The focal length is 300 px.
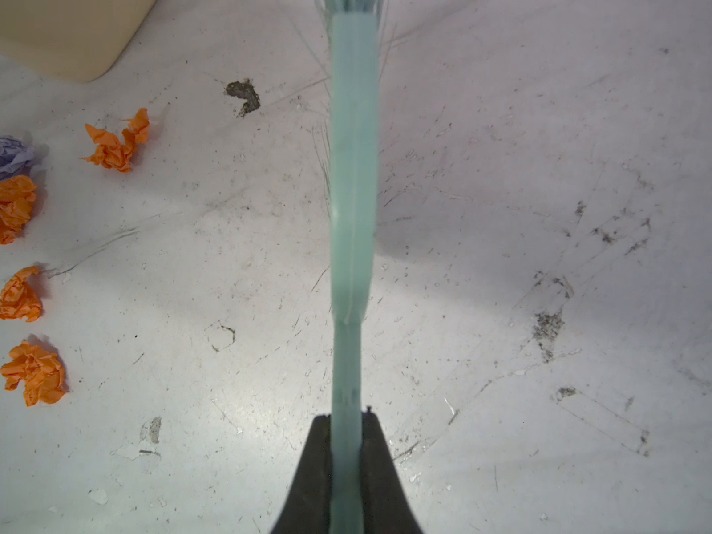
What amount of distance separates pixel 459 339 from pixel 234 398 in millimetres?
159

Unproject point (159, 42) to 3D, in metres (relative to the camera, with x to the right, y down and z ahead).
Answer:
(-0.161, -0.172, 0.233)

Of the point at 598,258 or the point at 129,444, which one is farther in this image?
the point at 129,444

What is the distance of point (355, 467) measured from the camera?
2.98 inches

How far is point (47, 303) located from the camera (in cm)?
24.1

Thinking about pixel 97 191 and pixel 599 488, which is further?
pixel 97 191

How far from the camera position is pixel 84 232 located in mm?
238

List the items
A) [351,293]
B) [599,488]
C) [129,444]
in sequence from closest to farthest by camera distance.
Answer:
[351,293]
[599,488]
[129,444]

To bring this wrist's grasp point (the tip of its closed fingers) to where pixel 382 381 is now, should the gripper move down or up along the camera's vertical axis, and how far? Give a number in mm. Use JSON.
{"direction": "down", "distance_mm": 21}

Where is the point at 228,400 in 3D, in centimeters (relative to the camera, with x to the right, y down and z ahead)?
(-9.2, 8.9, 21.4)

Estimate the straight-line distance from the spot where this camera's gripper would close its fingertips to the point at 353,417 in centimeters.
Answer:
2.0

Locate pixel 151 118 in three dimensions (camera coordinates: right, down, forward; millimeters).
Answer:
(-166, -113, 232)

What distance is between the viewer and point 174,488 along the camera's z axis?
217 mm

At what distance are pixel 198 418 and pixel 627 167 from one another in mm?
317

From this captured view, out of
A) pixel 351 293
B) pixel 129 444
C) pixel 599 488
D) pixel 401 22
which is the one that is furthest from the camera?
pixel 129 444

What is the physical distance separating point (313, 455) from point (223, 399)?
16.8 centimetres

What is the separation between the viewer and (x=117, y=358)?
0.229m

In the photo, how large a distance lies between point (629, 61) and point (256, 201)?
0.248 m

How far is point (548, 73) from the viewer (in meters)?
0.189

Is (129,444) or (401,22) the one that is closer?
(401,22)

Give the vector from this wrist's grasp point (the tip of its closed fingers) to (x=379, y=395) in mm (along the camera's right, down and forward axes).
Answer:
(20, 30, 103)

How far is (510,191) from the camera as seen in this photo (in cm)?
19.1

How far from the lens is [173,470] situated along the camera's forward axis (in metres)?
0.218

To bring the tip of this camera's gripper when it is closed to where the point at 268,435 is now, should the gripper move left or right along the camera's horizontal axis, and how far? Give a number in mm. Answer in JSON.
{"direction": "left", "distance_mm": 56}

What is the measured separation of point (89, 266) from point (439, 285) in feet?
0.903

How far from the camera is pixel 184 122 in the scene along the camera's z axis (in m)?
0.227

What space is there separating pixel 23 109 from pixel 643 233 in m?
0.486
